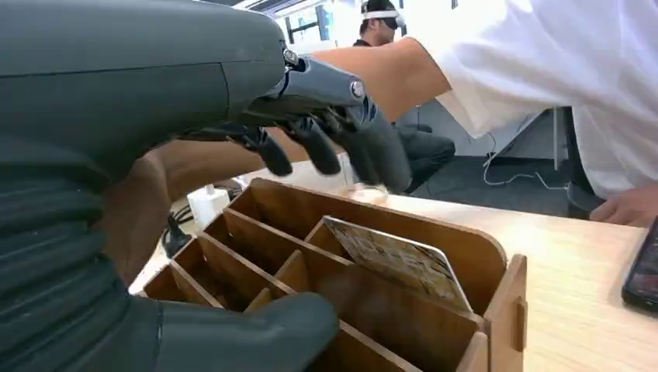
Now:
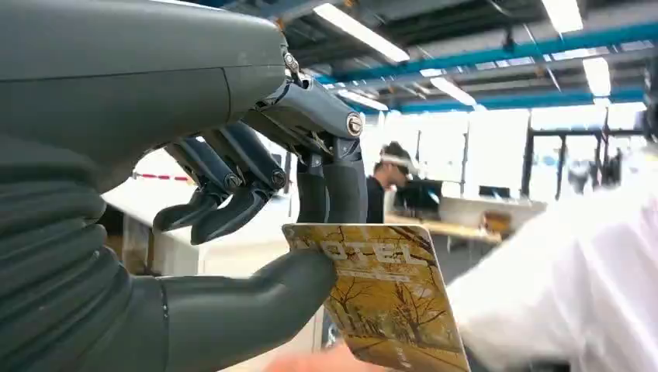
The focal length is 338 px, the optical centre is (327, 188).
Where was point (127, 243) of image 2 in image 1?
hidden
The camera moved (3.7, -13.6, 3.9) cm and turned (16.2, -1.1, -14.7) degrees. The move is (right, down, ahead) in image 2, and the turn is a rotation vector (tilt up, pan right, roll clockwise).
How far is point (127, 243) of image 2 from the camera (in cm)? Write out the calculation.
Same point in image 1: hidden, so can't triangulate
Depth ~ 93.4 cm
